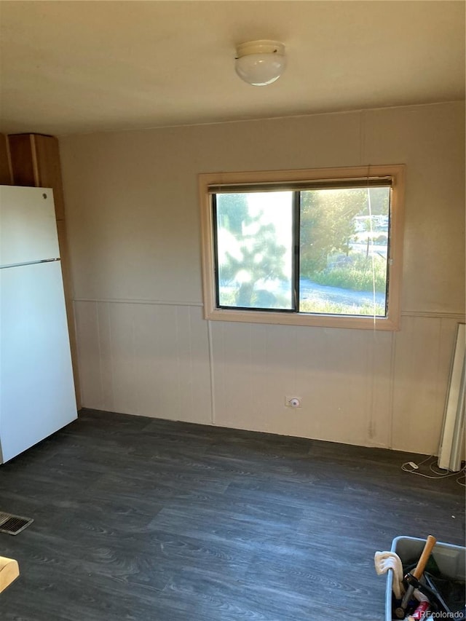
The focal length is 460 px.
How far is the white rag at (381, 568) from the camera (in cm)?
173.7
